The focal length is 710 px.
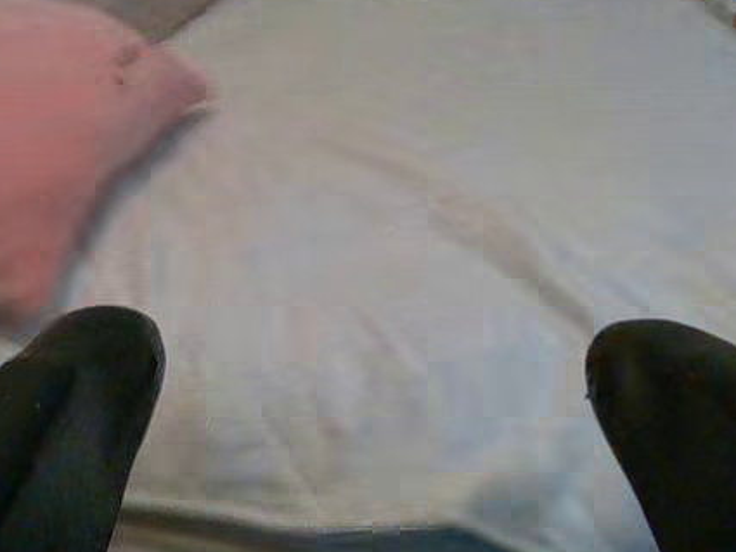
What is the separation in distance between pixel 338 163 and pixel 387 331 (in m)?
0.24

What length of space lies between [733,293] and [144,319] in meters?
0.47

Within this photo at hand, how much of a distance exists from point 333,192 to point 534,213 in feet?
0.55

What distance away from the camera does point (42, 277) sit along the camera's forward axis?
46.7 centimetres

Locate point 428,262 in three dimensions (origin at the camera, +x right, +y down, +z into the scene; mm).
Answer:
(44, -10, 520)

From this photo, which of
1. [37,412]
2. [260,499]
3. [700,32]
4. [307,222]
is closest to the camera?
[37,412]

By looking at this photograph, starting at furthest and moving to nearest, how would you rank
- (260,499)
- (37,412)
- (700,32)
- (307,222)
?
(700,32) → (307,222) → (260,499) → (37,412)

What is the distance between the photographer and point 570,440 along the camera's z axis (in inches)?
15.99

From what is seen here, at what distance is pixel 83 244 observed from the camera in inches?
21.29

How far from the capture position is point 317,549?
0.42 metres

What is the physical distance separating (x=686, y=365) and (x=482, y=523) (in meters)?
0.33

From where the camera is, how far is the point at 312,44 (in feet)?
3.12

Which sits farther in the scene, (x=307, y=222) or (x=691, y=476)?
(x=307, y=222)

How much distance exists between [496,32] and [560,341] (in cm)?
64.4

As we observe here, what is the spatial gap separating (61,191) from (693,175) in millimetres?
519

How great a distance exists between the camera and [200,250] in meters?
0.54

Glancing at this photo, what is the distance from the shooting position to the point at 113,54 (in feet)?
2.01

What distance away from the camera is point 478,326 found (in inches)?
18.32

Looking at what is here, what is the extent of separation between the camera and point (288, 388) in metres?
0.44

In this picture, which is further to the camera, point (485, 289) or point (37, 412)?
point (485, 289)

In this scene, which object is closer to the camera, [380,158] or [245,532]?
[245,532]

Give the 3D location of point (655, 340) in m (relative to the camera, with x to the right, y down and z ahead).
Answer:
(0.038, 0.008, 0.095)

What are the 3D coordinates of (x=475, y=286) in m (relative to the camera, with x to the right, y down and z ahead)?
(0.074, 0.008, 0.496)
